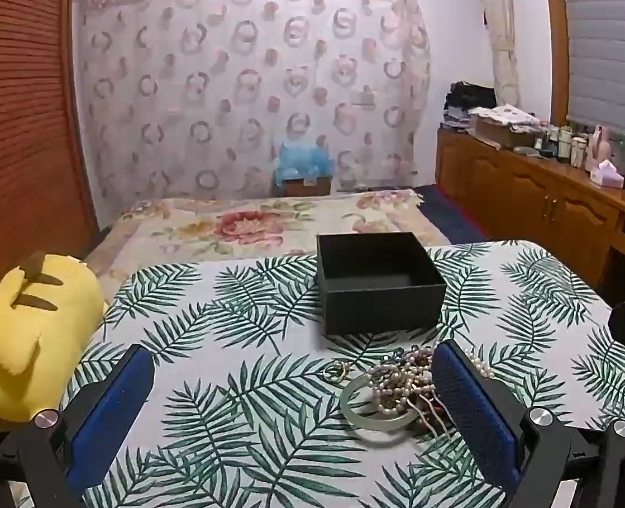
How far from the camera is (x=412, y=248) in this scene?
17.32 inches

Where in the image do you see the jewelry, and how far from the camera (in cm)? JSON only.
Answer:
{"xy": [405, 381], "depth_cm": 25.8}

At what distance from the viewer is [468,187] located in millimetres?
1992

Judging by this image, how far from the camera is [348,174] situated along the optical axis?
228.4cm

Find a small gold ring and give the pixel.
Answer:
(334, 371)

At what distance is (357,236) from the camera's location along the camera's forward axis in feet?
1.454

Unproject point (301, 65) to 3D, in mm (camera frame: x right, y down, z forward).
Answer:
(-57, -1190, 1939)

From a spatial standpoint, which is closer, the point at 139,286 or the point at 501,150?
the point at 139,286

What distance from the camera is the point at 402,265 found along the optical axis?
45.6cm

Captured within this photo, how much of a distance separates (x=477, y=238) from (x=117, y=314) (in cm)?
118.0

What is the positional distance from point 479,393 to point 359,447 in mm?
196

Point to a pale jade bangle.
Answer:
[371,413]

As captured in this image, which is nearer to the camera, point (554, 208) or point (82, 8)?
point (554, 208)

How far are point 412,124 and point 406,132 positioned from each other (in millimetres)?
76

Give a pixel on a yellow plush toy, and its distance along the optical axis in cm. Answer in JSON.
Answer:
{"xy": [25, 326], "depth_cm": 42.5}

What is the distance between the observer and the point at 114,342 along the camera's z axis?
336 millimetres

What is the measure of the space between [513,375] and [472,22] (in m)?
2.624

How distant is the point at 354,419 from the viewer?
0.248m

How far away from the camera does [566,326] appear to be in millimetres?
339

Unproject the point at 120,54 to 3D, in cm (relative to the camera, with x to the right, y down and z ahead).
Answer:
(-119.5, -126.6, 165.6)

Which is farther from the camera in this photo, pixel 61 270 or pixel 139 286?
pixel 61 270
